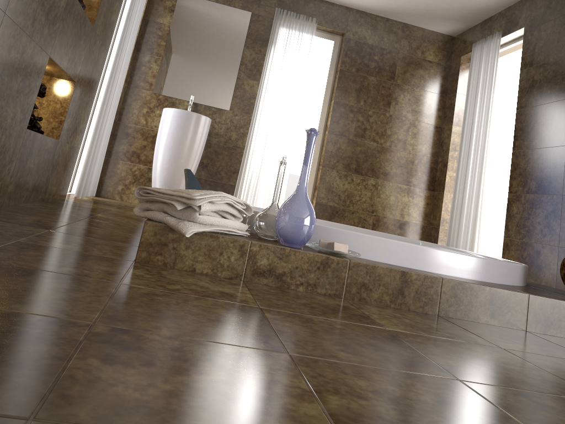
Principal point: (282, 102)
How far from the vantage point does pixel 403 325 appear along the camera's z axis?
4.27ft

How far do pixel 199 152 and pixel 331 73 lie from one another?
1.73m

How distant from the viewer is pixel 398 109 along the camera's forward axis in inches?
204

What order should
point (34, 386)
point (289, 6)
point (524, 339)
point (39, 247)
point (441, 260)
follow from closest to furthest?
point (34, 386) < point (39, 247) < point (524, 339) < point (441, 260) < point (289, 6)

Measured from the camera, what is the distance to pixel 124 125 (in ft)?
15.0

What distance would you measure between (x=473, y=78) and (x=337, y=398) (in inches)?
179

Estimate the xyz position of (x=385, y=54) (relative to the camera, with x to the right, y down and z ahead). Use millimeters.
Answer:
(1134, -527, 5255)

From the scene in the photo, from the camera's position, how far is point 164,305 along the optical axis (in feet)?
3.25

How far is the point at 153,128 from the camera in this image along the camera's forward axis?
4.62 m

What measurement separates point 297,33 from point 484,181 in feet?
7.63

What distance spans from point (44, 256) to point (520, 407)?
1.11 metres

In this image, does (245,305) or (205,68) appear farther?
(205,68)

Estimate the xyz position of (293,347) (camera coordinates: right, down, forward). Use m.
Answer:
(0.02, 0.45, 0.88)

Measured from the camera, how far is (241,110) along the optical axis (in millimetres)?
4830

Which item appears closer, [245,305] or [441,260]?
[245,305]

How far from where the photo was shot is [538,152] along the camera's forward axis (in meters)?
3.71

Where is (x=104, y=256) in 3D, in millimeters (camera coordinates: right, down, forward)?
(-529, 457, 1413)

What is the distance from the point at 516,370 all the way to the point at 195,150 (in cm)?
350

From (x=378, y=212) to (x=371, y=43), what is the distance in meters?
1.81

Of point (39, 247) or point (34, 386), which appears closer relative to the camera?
point (34, 386)

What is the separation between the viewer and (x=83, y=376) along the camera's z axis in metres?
0.58

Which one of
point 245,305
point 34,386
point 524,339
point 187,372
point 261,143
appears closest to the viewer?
point 34,386

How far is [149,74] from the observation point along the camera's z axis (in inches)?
185
